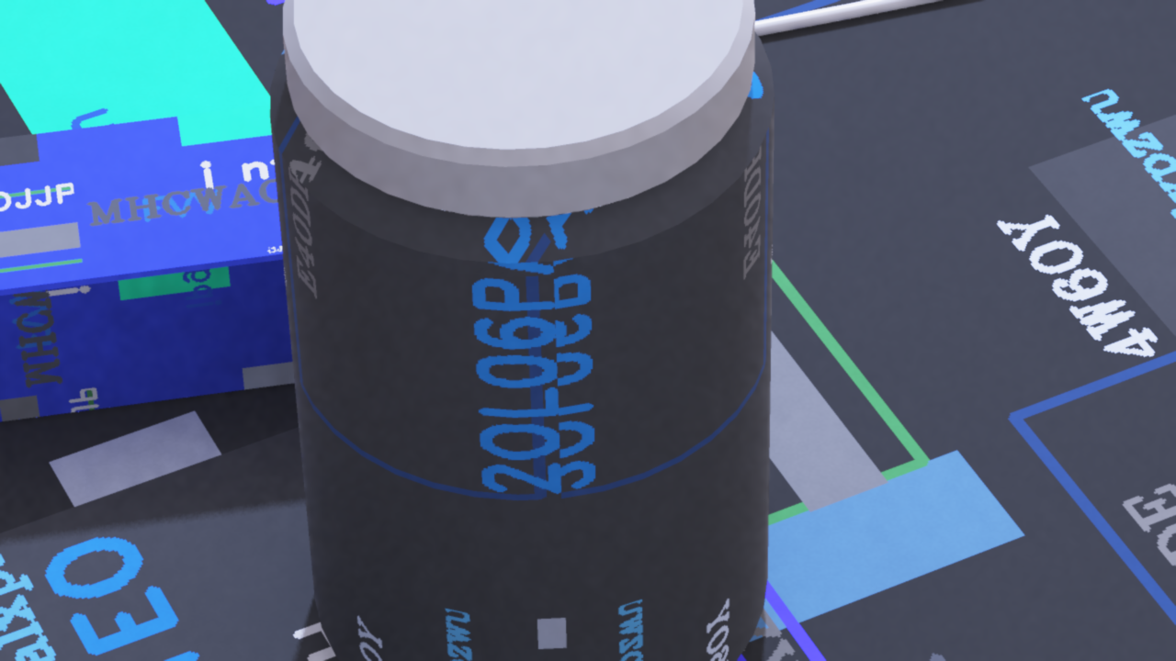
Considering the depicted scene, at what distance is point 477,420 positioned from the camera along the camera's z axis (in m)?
0.727

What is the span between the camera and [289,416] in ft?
2.809

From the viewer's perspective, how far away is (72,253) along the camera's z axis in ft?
2.755

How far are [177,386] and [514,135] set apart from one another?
183 millimetres

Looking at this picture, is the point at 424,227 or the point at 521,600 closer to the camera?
the point at 424,227

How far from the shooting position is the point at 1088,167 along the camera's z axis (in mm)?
906

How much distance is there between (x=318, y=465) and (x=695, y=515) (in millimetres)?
68

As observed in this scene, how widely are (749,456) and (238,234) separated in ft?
0.427

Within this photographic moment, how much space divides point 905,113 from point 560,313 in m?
0.226

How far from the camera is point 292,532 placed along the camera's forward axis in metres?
0.833

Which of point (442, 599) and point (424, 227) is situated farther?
point (442, 599)

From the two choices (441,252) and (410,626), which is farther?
(410,626)

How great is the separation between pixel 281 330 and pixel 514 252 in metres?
0.159

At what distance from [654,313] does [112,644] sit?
0.152 meters

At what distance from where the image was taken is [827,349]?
86.7 cm

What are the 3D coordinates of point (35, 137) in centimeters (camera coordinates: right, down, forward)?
(-11.1, -3.9, 86.5)

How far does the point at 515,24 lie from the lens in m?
0.714

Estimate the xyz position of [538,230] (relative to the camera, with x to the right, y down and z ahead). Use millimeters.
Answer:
(-8, -16, 701)

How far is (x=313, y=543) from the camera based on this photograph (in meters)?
0.791

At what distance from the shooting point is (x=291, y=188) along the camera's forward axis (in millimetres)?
722

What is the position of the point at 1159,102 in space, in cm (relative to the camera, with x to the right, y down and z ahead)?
(12.3, -4.9, 92.0)
